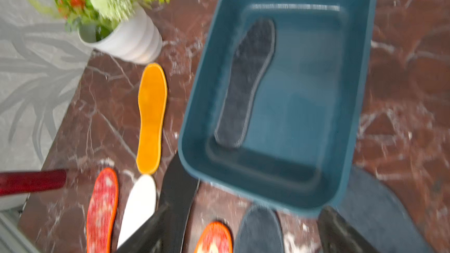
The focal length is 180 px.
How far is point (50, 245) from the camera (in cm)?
40.8
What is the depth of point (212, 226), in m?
0.308
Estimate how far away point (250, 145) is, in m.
0.319
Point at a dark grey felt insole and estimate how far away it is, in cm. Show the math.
Location: (254, 52)
Edge pixels: (222, 145), (266, 18)
Size in pixels = sqrt((266 - 222)**2 + (145 - 18)**2) = 134 px
Real size ~ 25.1 cm
Distance = focal length * real size / size in pixels = 180 * 25.1 / 134 = 33.7 cm
